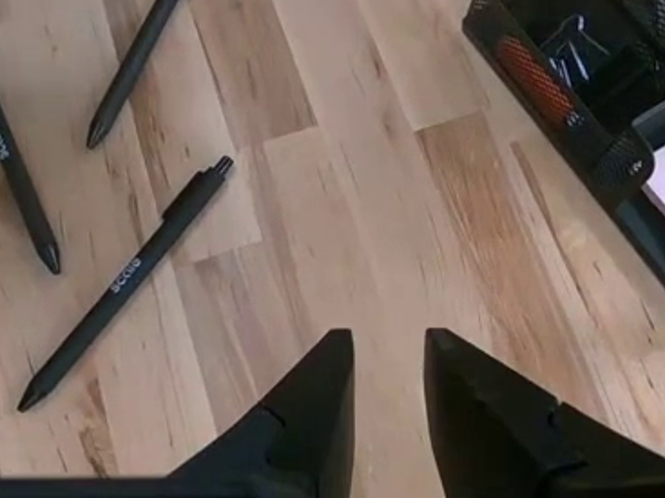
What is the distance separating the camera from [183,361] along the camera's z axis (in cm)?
26.0

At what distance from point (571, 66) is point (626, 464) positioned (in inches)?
10.86

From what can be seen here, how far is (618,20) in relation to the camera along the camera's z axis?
28.1 centimetres

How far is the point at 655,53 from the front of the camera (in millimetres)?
270

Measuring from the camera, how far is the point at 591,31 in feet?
0.958

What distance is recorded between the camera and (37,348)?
262mm

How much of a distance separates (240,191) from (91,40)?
0.118 meters

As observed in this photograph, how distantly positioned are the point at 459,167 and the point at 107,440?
20.2 cm

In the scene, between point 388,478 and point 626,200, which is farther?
point 626,200

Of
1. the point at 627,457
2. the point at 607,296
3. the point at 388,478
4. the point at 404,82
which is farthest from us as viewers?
the point at 404,82

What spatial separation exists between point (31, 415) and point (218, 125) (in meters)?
0.157

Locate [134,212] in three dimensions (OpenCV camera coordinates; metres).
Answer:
(-0.094, -0.017, 0.281)

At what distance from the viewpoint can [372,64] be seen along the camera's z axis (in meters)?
0.305

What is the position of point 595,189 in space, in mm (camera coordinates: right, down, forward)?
(125, -29, 279)

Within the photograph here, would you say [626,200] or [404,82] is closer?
[626,200]

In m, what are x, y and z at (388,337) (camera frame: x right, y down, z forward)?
(0.025, 0.040, 0.264)

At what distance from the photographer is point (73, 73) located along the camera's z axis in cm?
30.3

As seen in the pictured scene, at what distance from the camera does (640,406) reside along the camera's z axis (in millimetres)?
255

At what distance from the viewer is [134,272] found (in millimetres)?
266

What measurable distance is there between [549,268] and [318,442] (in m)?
0.232

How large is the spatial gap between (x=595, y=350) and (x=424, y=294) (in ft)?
0.262

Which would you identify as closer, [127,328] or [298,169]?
[127,328]

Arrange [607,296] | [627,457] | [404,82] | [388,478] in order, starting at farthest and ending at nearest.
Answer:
[404,82] > [607,296] > [388,478] > [627,457]
